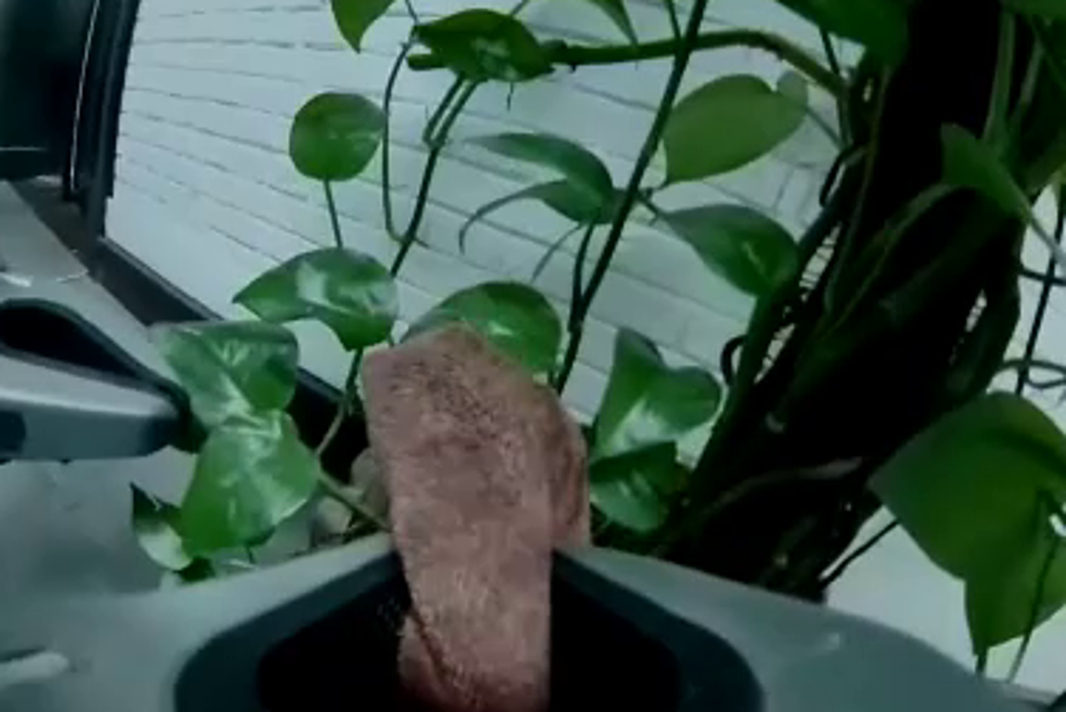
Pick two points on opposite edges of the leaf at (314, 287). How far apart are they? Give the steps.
Actual size ≈ 6.3 cm
Edge pixels: (266, 270), (395, 316)
Size in the image = √((395 − 266)² + (316 − 270)²) = 137 px
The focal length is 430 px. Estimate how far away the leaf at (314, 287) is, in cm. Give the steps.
Distance = focal length × actual size / size in the image = 430 × 6.3 / 137 = 19.8 cm
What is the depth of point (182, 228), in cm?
86.6
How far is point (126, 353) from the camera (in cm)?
15.2
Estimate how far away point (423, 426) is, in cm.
9.6
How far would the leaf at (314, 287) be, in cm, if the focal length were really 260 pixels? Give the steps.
Distance = focal length × actual size / size in the image = 260 × 6.3 / 137 = 12.0 cm
